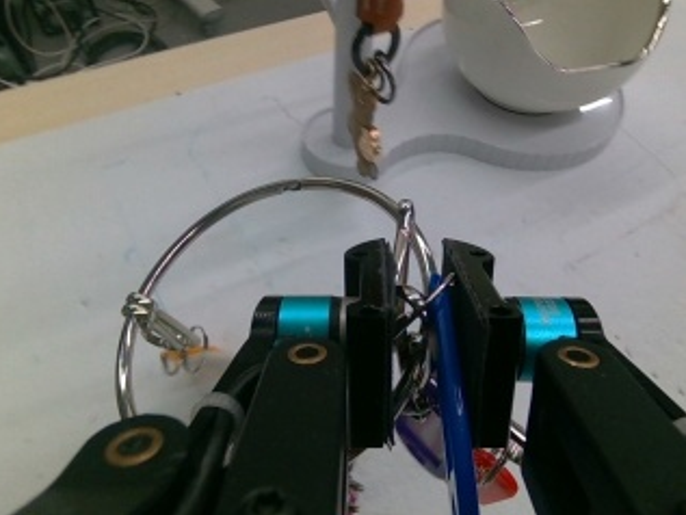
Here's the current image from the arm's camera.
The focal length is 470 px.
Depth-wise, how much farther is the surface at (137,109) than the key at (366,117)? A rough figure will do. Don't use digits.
three inches
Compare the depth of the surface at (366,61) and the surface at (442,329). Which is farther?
the surface at (366,61)
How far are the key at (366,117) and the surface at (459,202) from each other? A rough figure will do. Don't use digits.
three inches
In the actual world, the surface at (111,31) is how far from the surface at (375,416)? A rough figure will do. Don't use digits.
sixty-five inches
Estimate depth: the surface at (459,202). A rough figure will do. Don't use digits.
twelve inches
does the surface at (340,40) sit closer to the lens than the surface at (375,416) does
no
